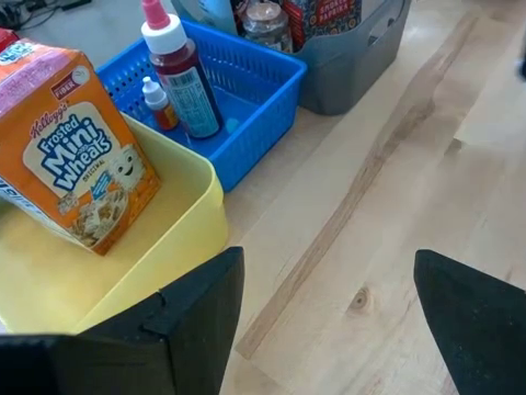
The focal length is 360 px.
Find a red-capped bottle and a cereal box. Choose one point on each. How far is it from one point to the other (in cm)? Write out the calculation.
Red-capped bottle: pixel (174, 58), depth ≈ 24.7 cm
Cereal box: pixel (39, 138), depth ≈ 18.3 cm
Offset across the image ≈ 8.3 cm
Depth offset = 24.7 − 18.3 = 6.4 cm
Total distance = √(offset across the image² + depth offset²) = √(8.3² + 6.4²) = 10.5 cm
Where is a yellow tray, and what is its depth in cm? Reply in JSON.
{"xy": [52, 286], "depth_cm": 24.6}
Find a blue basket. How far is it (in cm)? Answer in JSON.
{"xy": [254, 75], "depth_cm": 29.8}
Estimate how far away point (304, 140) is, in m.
0.298
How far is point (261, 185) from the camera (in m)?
0.278
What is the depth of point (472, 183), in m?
0.259
